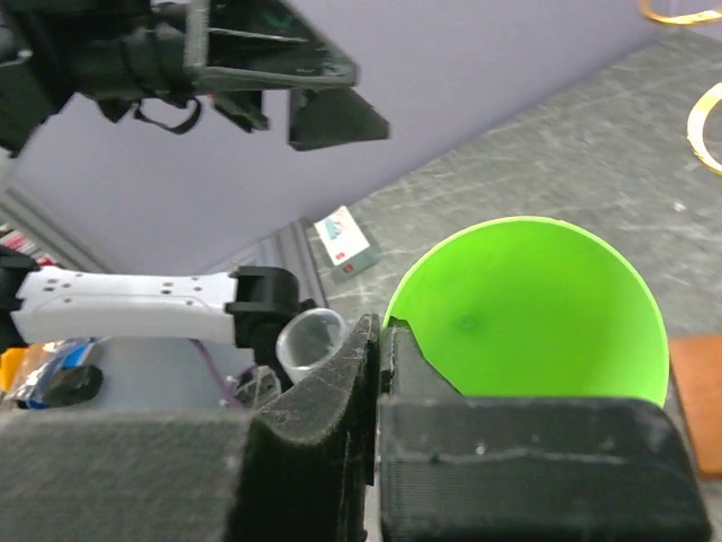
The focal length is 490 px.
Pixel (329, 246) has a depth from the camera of 70.3cm.
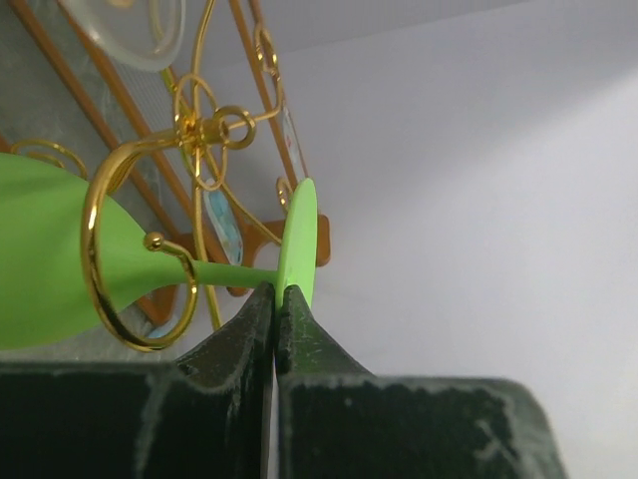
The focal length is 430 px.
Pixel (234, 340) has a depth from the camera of 9.3cm.
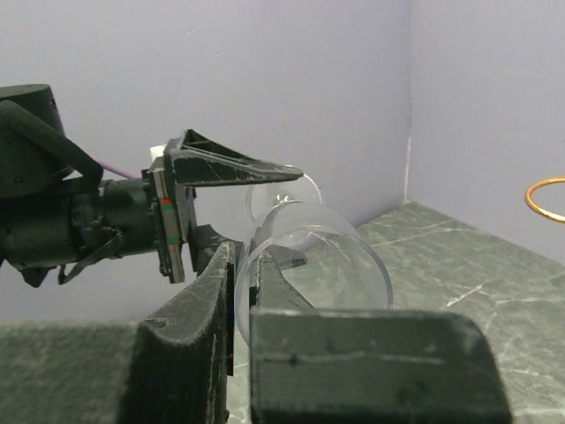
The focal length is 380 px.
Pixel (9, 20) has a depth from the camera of 45.3cm.
